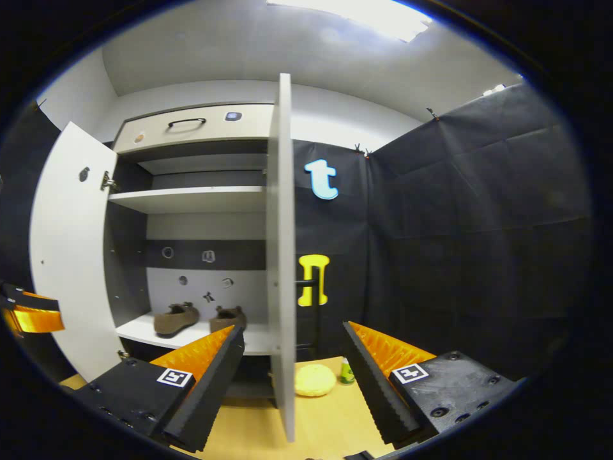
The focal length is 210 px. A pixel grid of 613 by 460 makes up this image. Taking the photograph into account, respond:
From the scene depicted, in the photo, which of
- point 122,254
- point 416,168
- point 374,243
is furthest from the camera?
point 374,243

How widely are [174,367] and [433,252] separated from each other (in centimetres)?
90.2

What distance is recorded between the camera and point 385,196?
1.04 metres

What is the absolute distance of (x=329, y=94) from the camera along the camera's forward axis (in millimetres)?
1570

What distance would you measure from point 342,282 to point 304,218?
0.43m

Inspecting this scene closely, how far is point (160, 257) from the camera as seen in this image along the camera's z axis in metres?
0.61

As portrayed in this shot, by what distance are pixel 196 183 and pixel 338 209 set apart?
0.73 metres

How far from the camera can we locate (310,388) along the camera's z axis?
51.1 cm

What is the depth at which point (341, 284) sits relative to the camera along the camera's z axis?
3.390 ft

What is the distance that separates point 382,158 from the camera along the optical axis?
1.07 metres

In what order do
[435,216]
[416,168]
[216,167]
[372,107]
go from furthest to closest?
[372,107], [416,168], [435,216], [216,167]

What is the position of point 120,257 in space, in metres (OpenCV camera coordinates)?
(-0.574, 0.094, 0.426)

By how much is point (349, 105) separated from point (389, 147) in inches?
38.98

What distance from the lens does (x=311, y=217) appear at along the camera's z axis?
104.9 cm

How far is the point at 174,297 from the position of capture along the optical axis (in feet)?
1.99

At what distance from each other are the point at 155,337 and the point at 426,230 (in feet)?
3.56

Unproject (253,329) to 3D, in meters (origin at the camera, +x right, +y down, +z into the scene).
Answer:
(-0.161, 0.355, 0.549)

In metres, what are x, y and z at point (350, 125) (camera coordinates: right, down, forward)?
(0.393, -0.995, 1.480)

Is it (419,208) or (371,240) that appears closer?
(419,208)

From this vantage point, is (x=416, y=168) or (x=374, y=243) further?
(x=374, y=243)

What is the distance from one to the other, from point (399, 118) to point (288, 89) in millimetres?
2195

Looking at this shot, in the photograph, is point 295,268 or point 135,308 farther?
point 295,268

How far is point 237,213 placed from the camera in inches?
27.70
